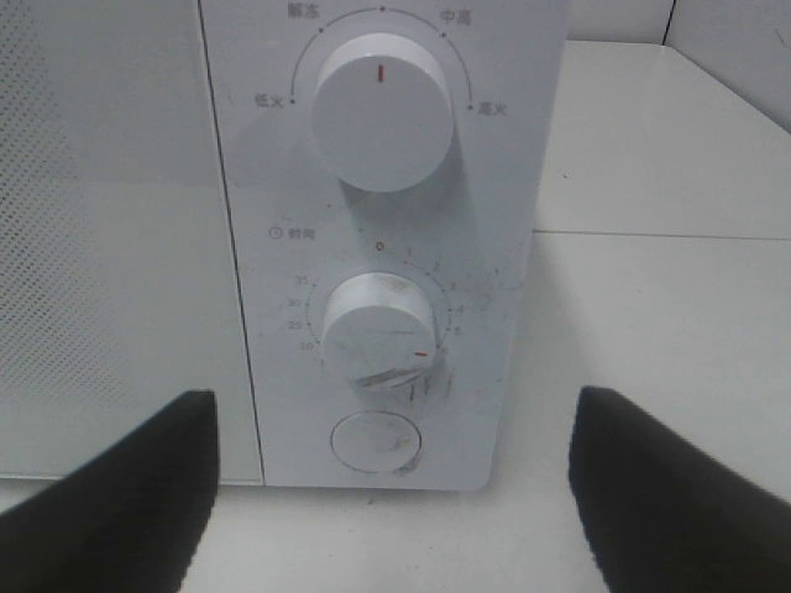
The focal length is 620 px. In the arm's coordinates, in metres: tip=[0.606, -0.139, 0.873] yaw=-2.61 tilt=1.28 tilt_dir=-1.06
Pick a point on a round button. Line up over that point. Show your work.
Round button: pixel (377, 442)
Going straight down, the gripper lands: below the picture
Offset right in the picture: about 0.003 m
Offset up in the picture: about 0.077 m
Picture right, in the arm's axes = (cos(yaw), sin(yaw)) = (cos(-2.61), sin(-2.61)) = (-0.862, -0.507)
Picture up, in the arm's axes = (-sin(yaw), cos(yaw)) = (0.507, -0.862)
Move = offset right * picture right + offset up * picture up = 0.003 * (-0.862, -0.507) + 0.077 * (0.507, -0.862) = (0.036, -0.068) m
Target = tip + move = (0.606, -0.139) + (0.036, -0.068) = (0.642, -0.207) m
Length of the move = sqrt(0.036^2 + (-0.068)^2) = 0.077 m
Already lined up (within 0.02 m)? 0.077 >= 0.02, so no
